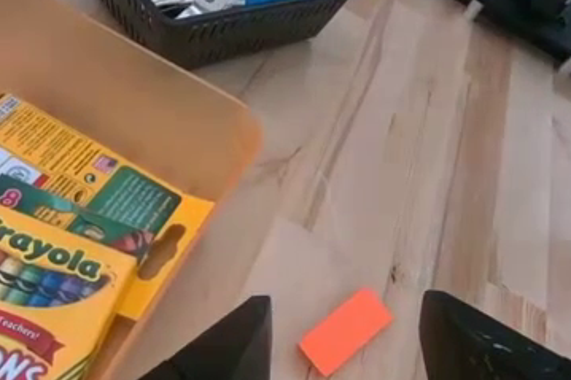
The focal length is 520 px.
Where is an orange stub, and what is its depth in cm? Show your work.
Pixel: (339, 337)
Edges: (331, 314), (360, 348)
Size in pixels = sqrt((360 - 331)**2 + (348 - 314)**2) = 45 px
True size ~ 2.1 cm
Depth = focal length * true size / size in pixels = 520 * 2.1 / 45 = 24.3 cm
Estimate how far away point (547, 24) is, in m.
0.470
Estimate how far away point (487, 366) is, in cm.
7.6
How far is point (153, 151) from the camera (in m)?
0.256
